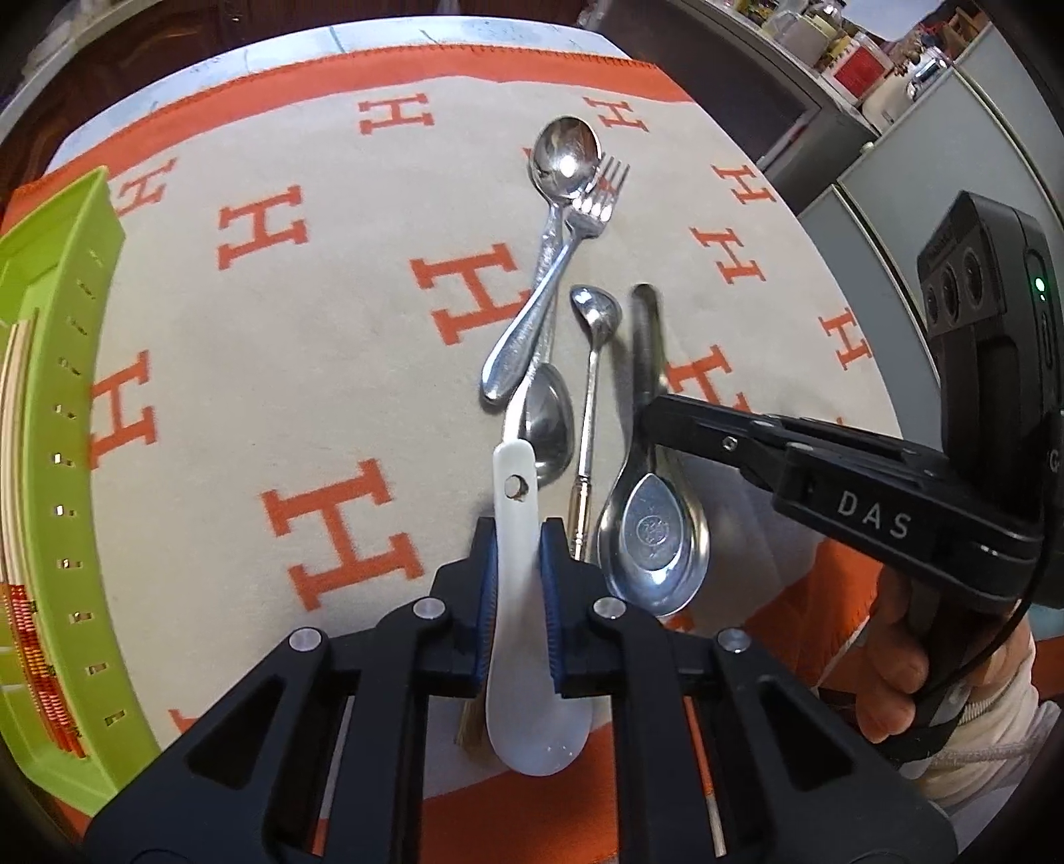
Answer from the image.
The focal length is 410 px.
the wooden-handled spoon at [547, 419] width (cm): 2.1
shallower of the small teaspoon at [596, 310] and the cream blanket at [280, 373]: cream blanket
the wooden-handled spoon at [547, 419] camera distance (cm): 15.5
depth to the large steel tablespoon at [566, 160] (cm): 19.1
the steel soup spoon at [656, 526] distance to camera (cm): 15.2
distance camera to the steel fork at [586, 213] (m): 0.197
